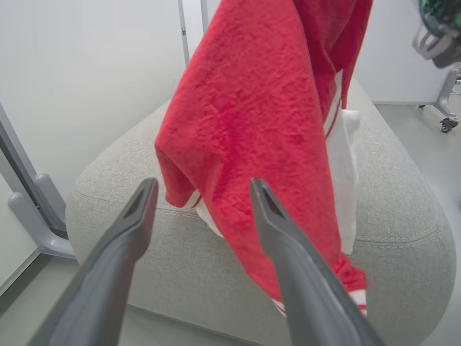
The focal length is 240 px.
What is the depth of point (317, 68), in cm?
15.9
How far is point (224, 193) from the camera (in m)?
0.19
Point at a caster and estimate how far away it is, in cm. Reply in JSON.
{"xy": [450, 123], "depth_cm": 107.8}
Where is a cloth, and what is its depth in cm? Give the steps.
Position in the image: (252, 111)
Opposite edges: (155, 147), (326, 150)
Apparent span = sqrt((326 - 155)^2 + (150 - 147)^2) = 171 px
Physical span ≈ 11.7 cm
Distance from the camera = focal length * physical span / apparent span = 240 * 11.7 / 171 = 16.4 cm
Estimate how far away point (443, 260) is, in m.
0.23
